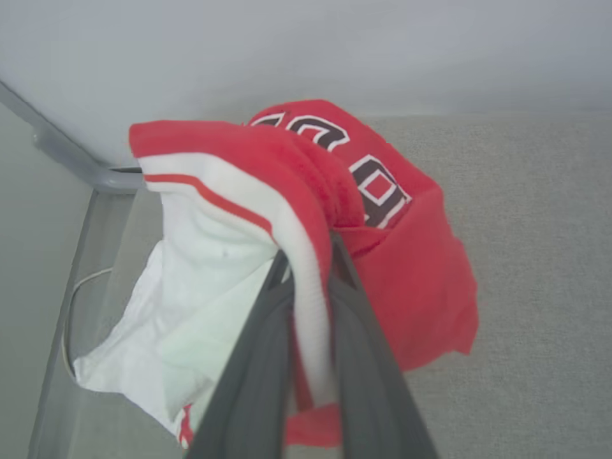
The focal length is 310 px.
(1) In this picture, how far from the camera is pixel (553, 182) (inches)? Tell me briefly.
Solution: 10.7 inches from the camera.
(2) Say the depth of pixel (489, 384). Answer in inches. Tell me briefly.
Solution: 8.4 inches, roughly.
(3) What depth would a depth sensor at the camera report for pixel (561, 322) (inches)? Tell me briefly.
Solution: Estimated at 8.7 inches.
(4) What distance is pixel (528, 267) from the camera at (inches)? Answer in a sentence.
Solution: The camera is 9.5 inches from pixel (528, 267).
